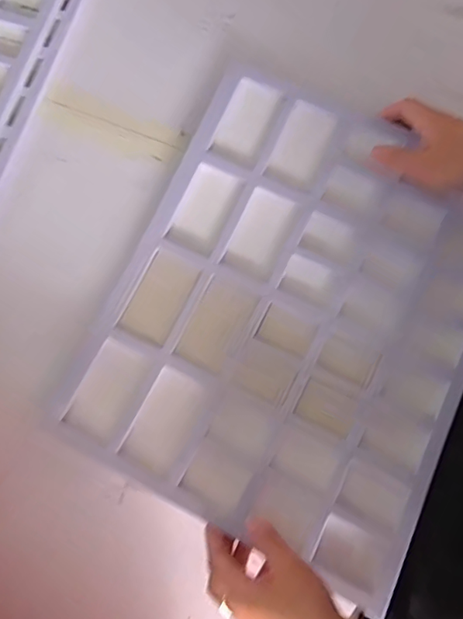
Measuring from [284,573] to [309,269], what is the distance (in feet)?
0.877

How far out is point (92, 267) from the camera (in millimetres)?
564

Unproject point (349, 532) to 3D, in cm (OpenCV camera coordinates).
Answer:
(10.2, 19.1, 45.2)

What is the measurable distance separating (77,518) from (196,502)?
0.129m

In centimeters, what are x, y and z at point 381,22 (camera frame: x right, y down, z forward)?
(17.3, -33.0, 56.4)

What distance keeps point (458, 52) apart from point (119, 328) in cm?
47.2

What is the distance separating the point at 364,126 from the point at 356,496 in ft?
1.177

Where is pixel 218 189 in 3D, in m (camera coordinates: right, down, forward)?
(-0.014, -0.127, 0.538)

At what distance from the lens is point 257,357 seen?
1.655ft

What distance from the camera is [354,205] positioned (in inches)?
20.25

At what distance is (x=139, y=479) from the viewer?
48.4cm

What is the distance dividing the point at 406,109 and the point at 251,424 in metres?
0.338

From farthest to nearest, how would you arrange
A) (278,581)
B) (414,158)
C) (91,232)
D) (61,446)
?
(91,232) → (61,446) → (414,158) → (278,581)

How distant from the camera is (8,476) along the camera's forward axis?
1.704 ft

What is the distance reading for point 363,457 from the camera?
0.471 metres

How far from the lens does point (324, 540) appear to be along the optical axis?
17.71 inches

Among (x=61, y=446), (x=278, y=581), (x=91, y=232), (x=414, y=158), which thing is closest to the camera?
(x=278, y=581)

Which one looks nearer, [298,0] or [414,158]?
[414,158]

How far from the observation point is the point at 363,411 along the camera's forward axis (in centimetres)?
48.2

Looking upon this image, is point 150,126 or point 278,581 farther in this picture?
point 150,126

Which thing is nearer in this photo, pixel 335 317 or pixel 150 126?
pixel 335 317

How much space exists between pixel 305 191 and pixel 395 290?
13.6cm

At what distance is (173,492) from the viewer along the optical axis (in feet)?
1.559
